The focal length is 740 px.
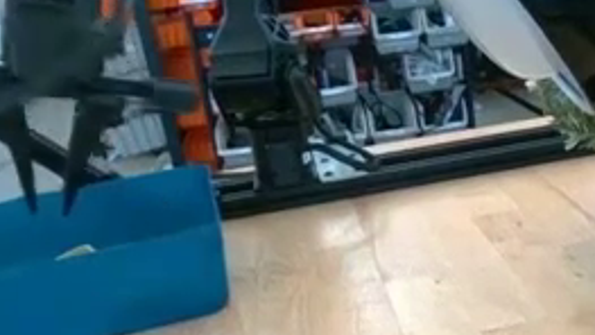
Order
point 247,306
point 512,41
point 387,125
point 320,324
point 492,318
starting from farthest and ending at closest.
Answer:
point 387,125 > point 247,306 > point 320,324 > point 492,318 > point 512,41

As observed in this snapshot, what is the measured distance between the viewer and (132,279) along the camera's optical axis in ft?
1.686

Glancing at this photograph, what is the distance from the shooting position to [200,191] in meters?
0.654

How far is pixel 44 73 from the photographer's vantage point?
0.473 metres

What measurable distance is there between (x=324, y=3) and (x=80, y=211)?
1.776m

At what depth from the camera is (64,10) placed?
47.8 cm

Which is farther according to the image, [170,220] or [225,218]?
[225,218]

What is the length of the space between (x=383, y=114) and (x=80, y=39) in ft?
6.290

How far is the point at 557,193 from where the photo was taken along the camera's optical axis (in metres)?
0.639

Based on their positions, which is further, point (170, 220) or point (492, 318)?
point (170, 220)

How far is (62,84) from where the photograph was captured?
48.5cm

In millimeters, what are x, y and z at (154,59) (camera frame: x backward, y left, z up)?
(-2612, 458, 348)

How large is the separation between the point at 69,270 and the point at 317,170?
309mm

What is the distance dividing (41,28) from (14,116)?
6.0 cm

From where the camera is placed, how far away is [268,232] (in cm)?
68.0

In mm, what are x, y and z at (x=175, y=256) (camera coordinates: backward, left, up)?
(-513, 81, -62)

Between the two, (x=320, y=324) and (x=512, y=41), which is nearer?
(x=512, y=41)

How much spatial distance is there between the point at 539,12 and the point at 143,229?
19.57 inches

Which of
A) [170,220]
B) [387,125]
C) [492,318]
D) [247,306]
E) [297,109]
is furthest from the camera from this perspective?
[387,125]

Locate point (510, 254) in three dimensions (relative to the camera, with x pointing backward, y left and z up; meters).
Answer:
(-0.537, -0.162, -0.066)

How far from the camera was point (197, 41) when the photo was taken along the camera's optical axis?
2549 mm

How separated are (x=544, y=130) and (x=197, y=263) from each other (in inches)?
17.02

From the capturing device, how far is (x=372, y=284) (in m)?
0.536
